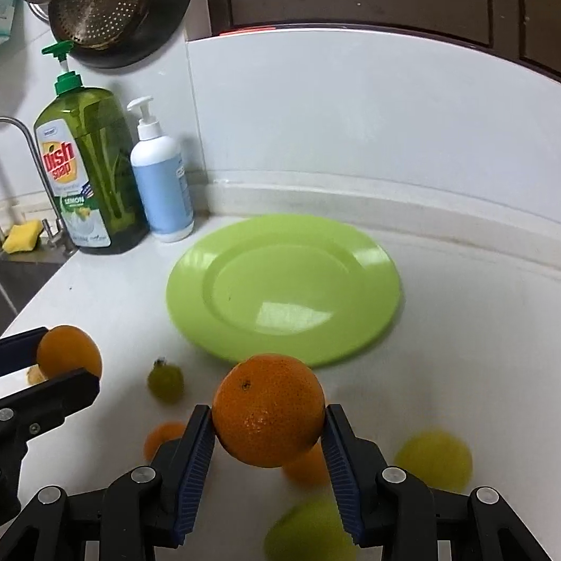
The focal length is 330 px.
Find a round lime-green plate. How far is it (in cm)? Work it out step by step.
Location: (308, 288)
Endpoints: (167, 282), (401, 295)
Apparent size = sqrt((401 - 167)^2 + (295 - 282)^2) = 234 px
Actual size ≈ 22.1 cm
Depth = focal length * actual size / apparent size = 330 * 22.1 / 234 = 31.2 cm
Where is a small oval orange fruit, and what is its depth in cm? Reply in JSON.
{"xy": [269, 401], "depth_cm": 10.4}
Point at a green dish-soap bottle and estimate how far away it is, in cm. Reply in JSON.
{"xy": [84, 138], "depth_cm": 27.8}
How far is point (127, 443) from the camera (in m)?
0.216
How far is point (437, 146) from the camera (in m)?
0.299
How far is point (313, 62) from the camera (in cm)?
27.1
